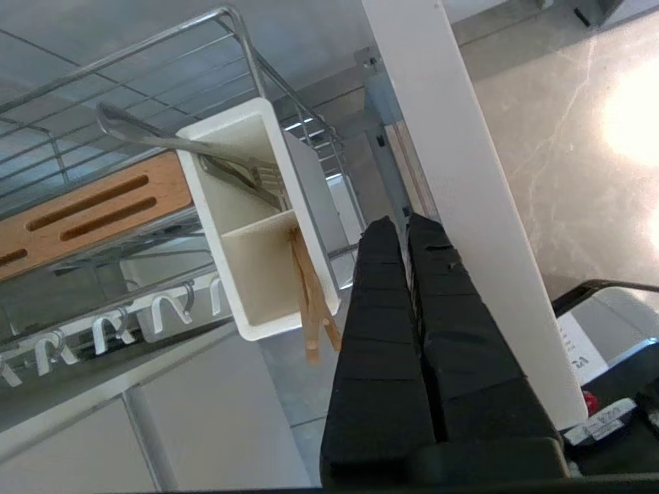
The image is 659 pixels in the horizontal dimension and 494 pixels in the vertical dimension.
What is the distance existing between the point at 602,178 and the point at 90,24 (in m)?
0.78

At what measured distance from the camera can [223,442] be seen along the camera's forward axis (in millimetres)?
611

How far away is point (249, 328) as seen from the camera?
1.102ft

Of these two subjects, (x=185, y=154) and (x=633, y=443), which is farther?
(x=633, y=443)

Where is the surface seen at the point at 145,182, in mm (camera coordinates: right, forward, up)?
(-153, 389, 54)

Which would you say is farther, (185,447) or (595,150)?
(595,150)

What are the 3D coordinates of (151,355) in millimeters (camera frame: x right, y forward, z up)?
(-229, 595, -141)

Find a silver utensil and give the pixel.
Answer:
(156, 136)

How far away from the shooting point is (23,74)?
493mm

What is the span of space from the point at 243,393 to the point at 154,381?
17.3 centimetres

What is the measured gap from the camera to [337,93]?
2.805 feet

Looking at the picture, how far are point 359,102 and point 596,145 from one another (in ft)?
1.43

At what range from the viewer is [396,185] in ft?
2.82

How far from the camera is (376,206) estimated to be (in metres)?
0.88

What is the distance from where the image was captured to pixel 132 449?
0.48 meters

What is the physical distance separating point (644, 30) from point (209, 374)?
35.82 inches

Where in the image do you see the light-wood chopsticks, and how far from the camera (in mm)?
[309,308], 345 mm

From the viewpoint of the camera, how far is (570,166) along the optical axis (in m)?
0.77

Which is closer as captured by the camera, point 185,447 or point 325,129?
point 185,447
